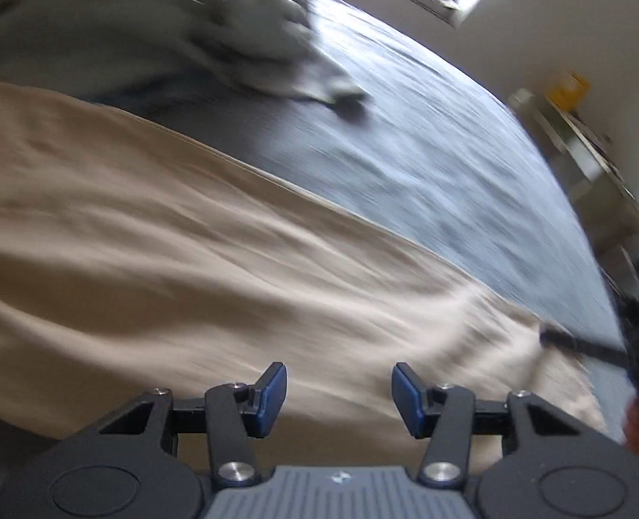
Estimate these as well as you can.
What's the distance to the tan cloth seen at (159,249) from the camera position? Answer: 211 mm
Based on this photo, what's the distance between the grey-green garment seen at (262,48) and the tan cloth seen at (159,249)? Answer: 301 mm
What's the distance to the grey bed cover seen at (430,166) from the camera position? Answer: 477 mm
From the camera's point of view, which is nearer: the grey-green garment seen at (262,48) or the spot at pixel (291,402)? Answer: the spot at pixel (291,402)
